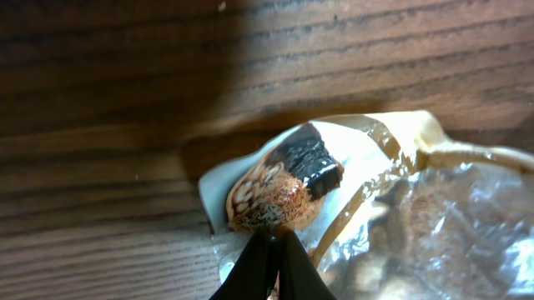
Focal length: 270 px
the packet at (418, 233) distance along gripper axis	16 millimetres.
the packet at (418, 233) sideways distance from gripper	Right: 64 millimetres.
